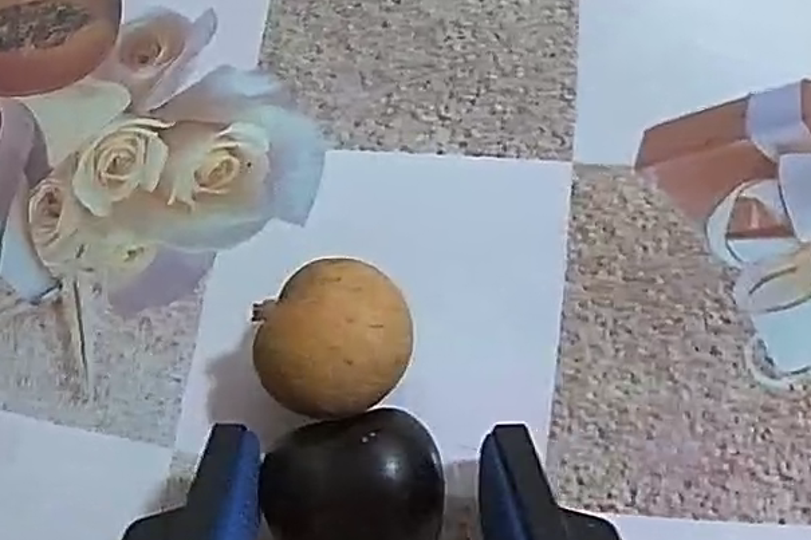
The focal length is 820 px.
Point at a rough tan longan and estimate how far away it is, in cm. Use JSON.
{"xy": [333, 336], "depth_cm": 12.5}
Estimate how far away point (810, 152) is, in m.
0.137
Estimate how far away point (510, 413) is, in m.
0.136
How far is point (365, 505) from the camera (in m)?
0.116
